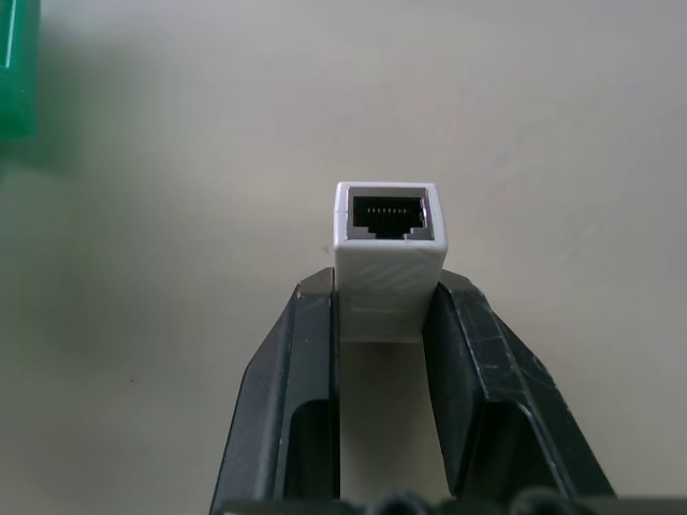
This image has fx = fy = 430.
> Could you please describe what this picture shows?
A black two-fingered gripper holds a small white block with a network-style socket above a plain, pale surface, with part of a green object at the upper left.
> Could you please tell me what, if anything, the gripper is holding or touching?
The gripper is holding a small white connector with a socket in its end.
> What's the range from the camera to the spot at pixel <440, 416>? Use centimetres.
~7.4 centimeters
> How far away does the white coupler at pixel <390, 253> sit from the point where this was shot? Use centimetres.
~7.6 centimeters
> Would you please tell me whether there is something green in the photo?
Yes, at the upper left.
